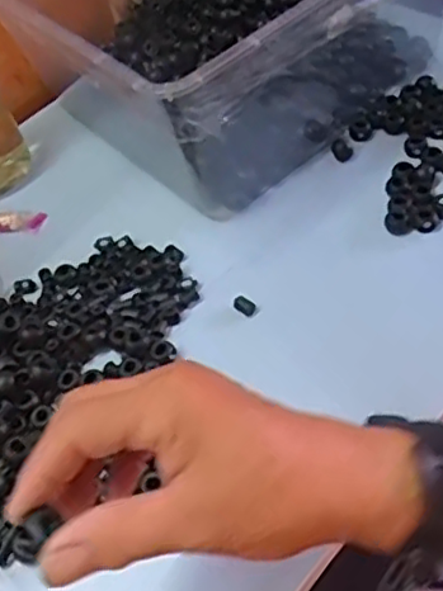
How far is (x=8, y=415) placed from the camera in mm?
459

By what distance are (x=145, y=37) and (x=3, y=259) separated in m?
0.247

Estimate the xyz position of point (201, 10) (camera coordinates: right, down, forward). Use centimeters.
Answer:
(-1.9, -26.1, 66.8)

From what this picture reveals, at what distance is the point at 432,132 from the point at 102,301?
0.282 m

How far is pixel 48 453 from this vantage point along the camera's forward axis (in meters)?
0.288

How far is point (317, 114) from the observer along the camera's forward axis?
0.579m

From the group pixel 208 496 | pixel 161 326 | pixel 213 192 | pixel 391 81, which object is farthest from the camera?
pixel 391 81

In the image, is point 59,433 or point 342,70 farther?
point 342,70

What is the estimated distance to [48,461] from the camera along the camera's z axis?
288 millimetres

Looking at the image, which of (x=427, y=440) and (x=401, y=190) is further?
(x=401, y=190)

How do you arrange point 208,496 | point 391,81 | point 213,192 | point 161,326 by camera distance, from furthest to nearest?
point 391,81 > point 213,192 > point 161,326 > point 208,496

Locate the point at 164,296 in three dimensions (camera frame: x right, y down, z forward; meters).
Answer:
(-0.039, 0.000, 0.518)

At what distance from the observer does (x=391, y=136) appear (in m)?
0.583

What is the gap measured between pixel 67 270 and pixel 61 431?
276mm

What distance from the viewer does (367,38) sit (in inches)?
24.90

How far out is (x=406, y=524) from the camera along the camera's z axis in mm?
285

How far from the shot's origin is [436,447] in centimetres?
29.7

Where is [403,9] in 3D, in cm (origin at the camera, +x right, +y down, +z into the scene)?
(16.6, -26.1, 65.9)

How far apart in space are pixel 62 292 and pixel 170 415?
28.1 centimetres

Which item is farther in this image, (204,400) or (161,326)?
(161,326)

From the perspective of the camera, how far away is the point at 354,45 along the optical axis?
62.9 centimetres

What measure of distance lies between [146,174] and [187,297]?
0.144 metres

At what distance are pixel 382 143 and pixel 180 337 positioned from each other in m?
0.232
